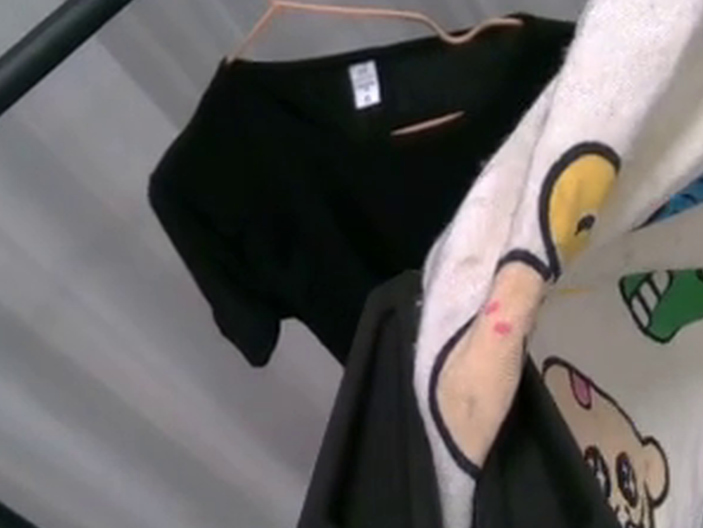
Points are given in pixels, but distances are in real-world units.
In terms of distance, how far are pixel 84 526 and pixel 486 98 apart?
3.314ft

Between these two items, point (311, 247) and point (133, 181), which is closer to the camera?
point (311, 247)

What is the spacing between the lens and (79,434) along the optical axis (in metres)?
1.193

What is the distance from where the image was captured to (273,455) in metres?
1.398

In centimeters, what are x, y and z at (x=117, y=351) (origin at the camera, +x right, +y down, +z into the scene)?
(-36.3, 13.8, 119.5)

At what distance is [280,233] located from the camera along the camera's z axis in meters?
0.716

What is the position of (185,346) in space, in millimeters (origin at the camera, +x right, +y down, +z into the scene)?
(-268, 137, 1249)

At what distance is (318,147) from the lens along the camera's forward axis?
643 millimetres

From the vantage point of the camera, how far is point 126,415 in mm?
1229

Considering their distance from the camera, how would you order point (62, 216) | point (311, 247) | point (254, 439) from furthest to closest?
point (254, 439) → point (62, 216) → point (311, 247)

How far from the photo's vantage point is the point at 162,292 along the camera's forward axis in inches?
47.31

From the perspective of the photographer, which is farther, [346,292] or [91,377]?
[91,377]

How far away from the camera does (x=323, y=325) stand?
78.9 centimetres

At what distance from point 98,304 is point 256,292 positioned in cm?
48.3

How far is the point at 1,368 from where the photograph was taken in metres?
1.108

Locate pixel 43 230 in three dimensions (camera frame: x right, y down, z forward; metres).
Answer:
(-0.429, -0.044, 1.088)

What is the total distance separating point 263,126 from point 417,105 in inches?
5.10

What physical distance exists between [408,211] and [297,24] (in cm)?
63.6

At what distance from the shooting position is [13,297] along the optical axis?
43.15 inches

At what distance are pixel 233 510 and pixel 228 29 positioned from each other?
82.3 cm

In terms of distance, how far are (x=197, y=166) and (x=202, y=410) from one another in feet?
2.308

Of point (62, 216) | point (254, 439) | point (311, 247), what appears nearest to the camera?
point (311, 247)

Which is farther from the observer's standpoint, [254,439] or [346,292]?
[254,439]
